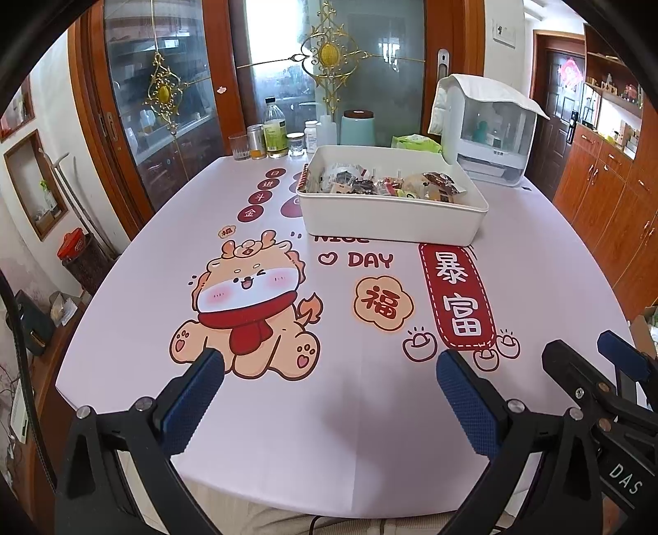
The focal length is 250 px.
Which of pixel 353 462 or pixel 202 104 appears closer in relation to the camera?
pixel 353 462

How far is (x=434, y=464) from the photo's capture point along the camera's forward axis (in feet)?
0.62

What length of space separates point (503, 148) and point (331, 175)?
490 millimetres

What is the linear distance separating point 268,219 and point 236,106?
0.53m

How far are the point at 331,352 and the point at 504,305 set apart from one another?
267 mm

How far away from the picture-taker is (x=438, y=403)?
0.766 ft

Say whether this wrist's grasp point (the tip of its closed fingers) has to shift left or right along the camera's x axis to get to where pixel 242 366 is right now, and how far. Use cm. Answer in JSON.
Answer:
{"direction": "left", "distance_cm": 10.0}

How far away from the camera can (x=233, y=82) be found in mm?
595

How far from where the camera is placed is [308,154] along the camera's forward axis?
721 millimetres

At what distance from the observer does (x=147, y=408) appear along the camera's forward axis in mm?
60

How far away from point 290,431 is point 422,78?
3.004 ft

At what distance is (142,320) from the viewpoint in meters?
0.32

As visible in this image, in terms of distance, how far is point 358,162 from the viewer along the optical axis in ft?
1.77

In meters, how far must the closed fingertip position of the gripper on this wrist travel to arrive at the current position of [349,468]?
0.17

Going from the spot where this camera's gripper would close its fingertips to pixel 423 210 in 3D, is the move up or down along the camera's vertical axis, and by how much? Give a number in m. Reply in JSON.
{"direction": "up", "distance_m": 0.138}

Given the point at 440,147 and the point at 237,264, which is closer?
the point at 237,264

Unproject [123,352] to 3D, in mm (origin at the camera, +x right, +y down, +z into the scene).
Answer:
(-313, 113, 282)

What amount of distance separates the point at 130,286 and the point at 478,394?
52.7cm

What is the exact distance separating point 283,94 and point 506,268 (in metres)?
0.79

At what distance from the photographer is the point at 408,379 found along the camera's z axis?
0.26 metres

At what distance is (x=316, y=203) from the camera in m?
0.37

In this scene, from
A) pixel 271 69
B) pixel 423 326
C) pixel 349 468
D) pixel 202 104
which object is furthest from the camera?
pixel 202 104

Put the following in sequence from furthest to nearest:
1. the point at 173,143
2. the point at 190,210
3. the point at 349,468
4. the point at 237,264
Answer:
the point at 173,143
the point at 190,210
the point at 237,264
the point at 349,468

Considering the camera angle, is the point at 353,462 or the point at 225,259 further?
the point at 225,259

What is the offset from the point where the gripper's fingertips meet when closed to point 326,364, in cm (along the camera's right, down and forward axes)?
(0.0, 6.2, 14.6)

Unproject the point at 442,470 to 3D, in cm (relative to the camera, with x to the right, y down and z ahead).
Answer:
(11.7, 19.4, 18.2)

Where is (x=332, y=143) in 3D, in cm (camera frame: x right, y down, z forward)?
(1.4, -40.3, 67.7)
